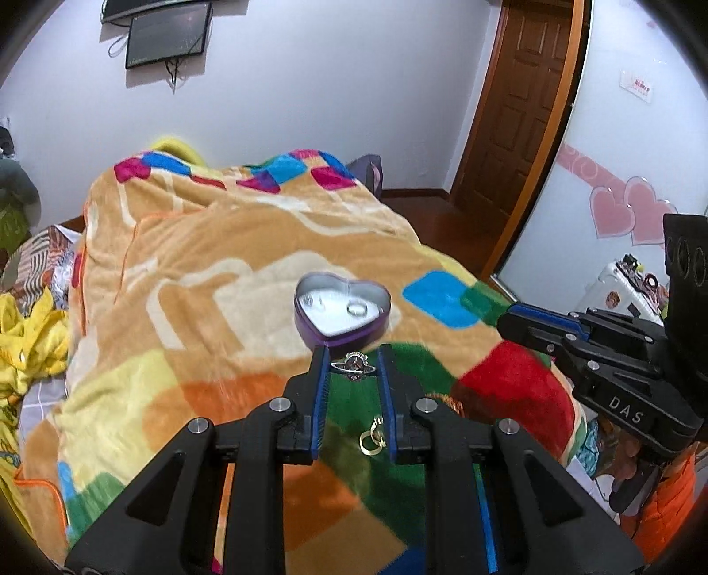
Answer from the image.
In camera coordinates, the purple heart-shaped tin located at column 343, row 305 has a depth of 29 cm.
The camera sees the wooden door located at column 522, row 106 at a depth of 128 cm.
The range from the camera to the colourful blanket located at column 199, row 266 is 30 cm.
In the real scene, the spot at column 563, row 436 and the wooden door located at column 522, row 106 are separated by 198 cm, point to point.
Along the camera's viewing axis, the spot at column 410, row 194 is 206 cm out.
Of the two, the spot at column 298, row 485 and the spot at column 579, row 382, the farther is the spot at column 298, row 485.
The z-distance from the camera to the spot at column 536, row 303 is 107 cm.
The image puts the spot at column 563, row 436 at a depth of 20 cm.
